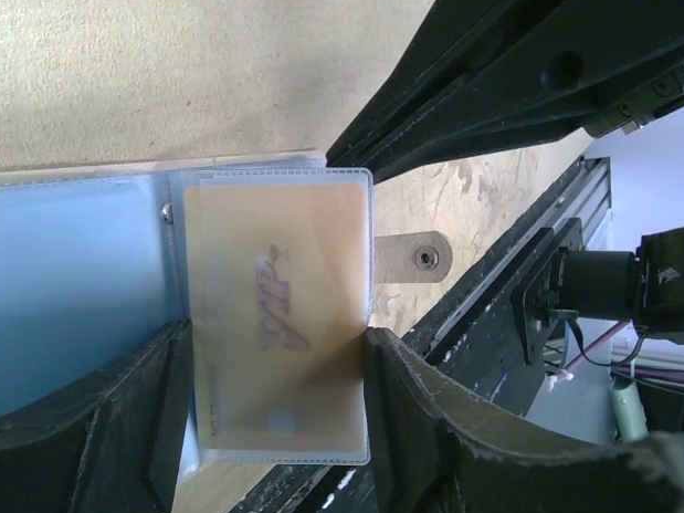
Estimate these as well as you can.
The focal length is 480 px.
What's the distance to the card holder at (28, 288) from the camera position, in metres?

0.113 m, roughly.

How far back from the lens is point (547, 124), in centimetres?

Close to 15.9 cm.

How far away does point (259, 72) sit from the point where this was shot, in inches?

Maybe 6.9 in.

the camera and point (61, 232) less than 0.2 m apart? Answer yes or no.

yes

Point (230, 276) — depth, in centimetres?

Roughly 14.0 cm from the viewpoint.

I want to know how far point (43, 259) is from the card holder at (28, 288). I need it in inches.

Just about 0.3 in.

